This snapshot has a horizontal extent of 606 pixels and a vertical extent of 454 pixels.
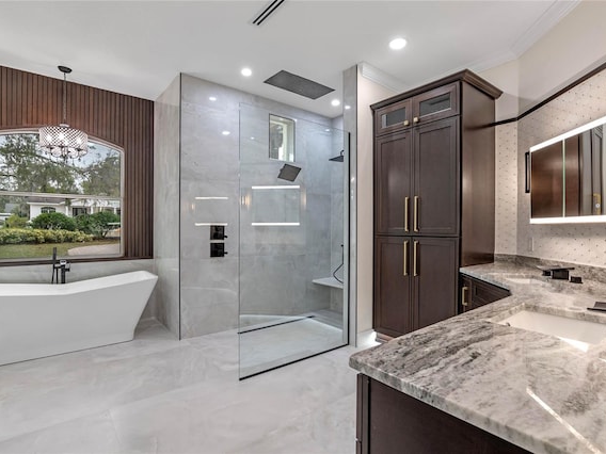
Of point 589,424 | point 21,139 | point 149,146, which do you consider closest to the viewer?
point 589,424

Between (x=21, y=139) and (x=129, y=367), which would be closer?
(x=129, y=367)

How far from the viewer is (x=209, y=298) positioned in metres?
3.92

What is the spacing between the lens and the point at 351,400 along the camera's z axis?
7.96 feet

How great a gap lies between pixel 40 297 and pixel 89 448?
1.72 meters

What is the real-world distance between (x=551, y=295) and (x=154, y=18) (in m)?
3.36

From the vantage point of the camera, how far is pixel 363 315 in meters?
3.50

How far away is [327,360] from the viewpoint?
3143 mm

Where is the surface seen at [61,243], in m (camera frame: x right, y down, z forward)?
(-2.84, 0.19, 3.89)

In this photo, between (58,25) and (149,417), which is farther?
(58,25)

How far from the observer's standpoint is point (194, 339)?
147 inches

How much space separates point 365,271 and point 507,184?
160 centimetres

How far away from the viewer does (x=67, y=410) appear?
7.48 feet

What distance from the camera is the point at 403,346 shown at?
3.24ft

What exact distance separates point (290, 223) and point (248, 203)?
0.57 meters

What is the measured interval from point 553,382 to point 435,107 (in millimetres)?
2782

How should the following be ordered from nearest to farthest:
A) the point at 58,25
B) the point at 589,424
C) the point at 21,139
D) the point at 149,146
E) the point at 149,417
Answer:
1. the point at 589,424
2. the point at 149,417
3. the point at 58,25
4. the point at 21,139
5. the point at 149,146

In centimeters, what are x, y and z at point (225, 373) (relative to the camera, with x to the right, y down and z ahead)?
(-67, 127, 288)

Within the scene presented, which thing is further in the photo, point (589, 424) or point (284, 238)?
point (284, 238)

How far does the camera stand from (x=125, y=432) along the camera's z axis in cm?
205

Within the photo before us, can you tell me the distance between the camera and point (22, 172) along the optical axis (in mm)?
3691

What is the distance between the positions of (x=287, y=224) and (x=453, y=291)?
179 centimetres

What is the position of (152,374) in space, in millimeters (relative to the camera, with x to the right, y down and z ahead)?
(-1300, 1272, 2854)
